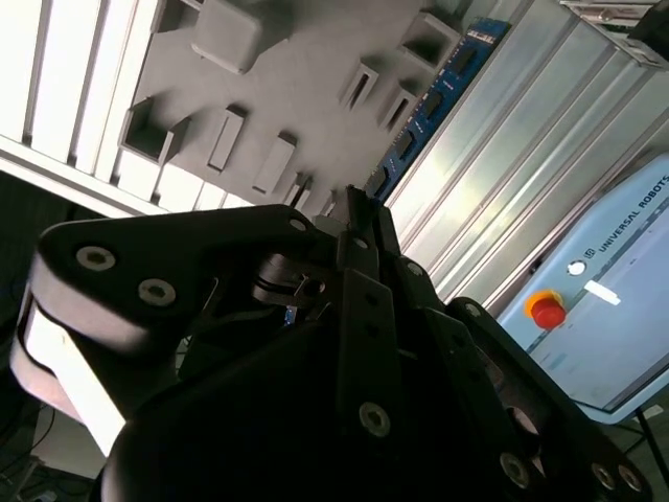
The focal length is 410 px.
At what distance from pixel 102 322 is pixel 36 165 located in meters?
0.407

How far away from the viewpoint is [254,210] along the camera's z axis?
10.9cm

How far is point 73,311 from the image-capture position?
6.8 cm

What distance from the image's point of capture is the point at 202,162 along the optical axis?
0.369 m

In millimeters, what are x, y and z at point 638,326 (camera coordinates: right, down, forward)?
(322, 83, 433)

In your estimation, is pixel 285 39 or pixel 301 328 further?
pixel 285 39

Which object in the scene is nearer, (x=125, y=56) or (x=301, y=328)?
(x=301, y=328)

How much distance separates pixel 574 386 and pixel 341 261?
1.597 ft

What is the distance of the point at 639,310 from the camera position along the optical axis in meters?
0.420

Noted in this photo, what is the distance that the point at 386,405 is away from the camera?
69 millimetres

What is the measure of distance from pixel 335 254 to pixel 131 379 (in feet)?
0.203

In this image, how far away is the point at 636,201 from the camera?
347 mm

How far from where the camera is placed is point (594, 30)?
312 mm

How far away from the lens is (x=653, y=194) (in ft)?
1.126

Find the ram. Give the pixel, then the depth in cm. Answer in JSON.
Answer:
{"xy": [439, 94], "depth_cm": 14.0}

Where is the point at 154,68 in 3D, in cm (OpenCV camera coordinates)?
(-14.3, -14.4, 32.9)

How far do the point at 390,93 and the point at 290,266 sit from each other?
0.269m

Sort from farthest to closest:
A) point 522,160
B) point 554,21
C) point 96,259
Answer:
point 522,160 → point 554,21 → point 96,259
